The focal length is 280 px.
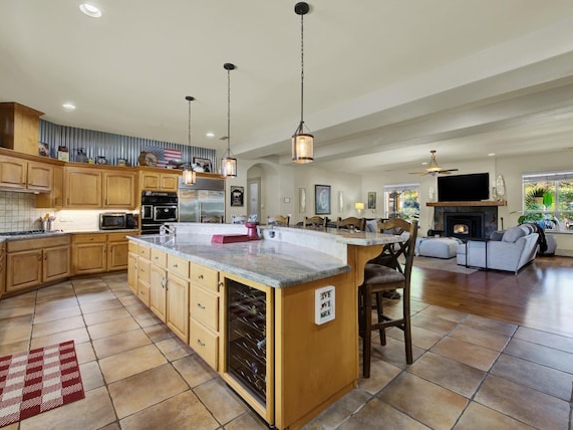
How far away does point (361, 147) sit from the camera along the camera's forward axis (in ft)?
20.1

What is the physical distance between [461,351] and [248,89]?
3632 millimetres

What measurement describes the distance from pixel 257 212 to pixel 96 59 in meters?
6.01

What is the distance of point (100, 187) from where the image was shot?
5.16 meters

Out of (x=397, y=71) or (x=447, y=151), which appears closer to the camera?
(x=397, y=71)

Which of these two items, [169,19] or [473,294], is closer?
[169,19]

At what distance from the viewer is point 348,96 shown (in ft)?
12.5

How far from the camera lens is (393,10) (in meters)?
2.21

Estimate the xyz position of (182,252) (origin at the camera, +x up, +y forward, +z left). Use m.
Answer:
(-0.31, 2.33, 0.86)

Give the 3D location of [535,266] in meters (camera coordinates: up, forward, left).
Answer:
(-1.10, 6.00, -5.31)

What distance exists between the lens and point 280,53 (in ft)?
9.24

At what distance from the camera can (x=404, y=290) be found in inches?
87.8

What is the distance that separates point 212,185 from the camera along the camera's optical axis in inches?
246

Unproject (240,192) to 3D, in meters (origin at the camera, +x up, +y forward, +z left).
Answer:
(0.56, 6.95, 1.14)

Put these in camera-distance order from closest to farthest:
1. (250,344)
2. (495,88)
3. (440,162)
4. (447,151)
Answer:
(250,344), (495,88), (447,151), (440,162)

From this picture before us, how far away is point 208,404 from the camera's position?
1.77 meters

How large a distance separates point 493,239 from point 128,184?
7.30 m

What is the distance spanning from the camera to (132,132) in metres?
5.46

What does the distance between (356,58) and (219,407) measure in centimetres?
321

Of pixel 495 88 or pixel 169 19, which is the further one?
pixel 495 88

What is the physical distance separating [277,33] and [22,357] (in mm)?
3497

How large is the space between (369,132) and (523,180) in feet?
18.8

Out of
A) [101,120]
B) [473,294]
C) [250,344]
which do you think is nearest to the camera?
[250,344]
